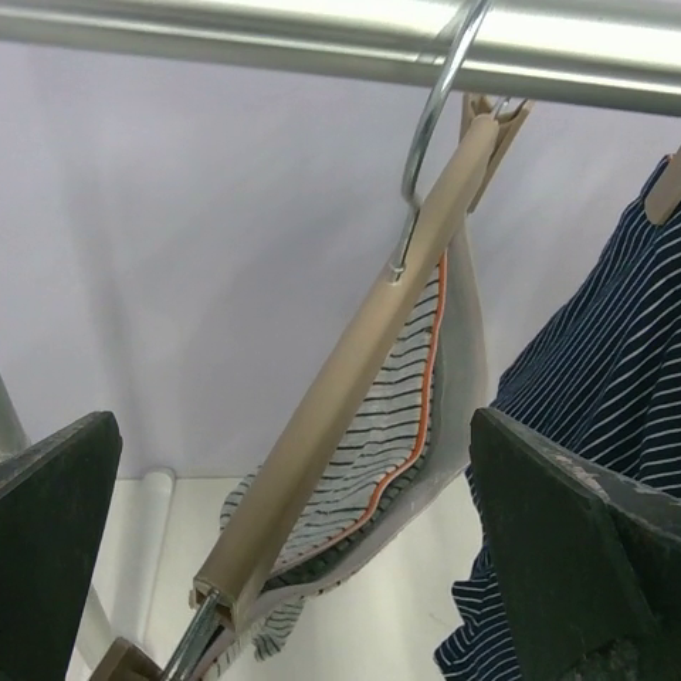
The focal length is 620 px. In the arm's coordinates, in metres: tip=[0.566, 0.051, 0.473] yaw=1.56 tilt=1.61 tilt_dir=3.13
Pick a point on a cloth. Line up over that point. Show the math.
Cloth: at (643, 382)
Spot straight below the gripper: (289, 433)
Gap right in the image ≈ 0.177 m
Gap up in the image ≈ 0.091 m
Image right, in the arm's axes = (cos(yaw), sin(yaw)) = (cos(1.56), sin(1.56)) = (0.011, 1.000)
Image up, in the arm's axes = (-sin(yaw), cos(yaw)) = (-1.000, 0.011)
Move = gap right * image right + gap up * image up = 0.177 * (0.011, 1.000) + 0.091 * (-1.000, 0.011) = (-0.089, 0.178) m
Goal = tip + move = (0.566, 0.051) + (-0.089, 0.178) = (0.477, 0.229) m
Length of the move = sqrt((-0.089)^2 + 0.178^2) = 0.199 m
Lined up before moving (within 0.02 m)? 0.199 >= 0.02, so no
